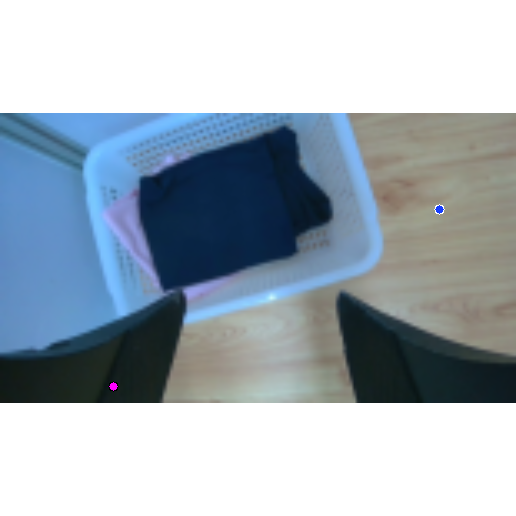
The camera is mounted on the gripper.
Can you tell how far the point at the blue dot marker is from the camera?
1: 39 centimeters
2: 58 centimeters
1
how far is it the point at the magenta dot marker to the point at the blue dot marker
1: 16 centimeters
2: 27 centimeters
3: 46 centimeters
3
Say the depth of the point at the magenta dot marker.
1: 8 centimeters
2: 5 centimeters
1
